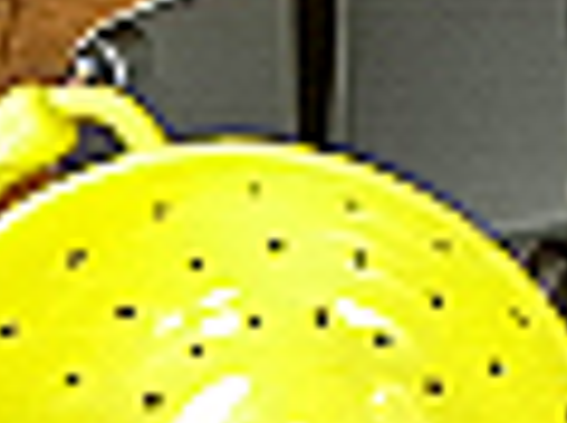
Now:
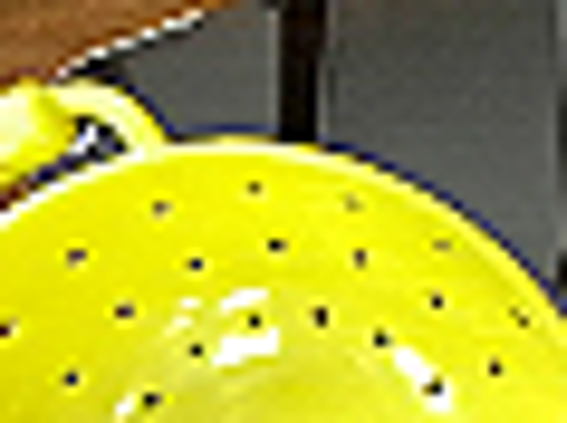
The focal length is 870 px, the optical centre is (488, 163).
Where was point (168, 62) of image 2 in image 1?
[180, 22]
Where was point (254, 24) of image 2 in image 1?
out of view
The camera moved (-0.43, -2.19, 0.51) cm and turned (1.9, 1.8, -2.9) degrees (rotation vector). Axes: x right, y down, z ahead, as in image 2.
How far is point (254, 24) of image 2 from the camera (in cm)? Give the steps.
Same point in image 1: out of view, so can't triangulate
Depth by eye ≈ 58.7 cm
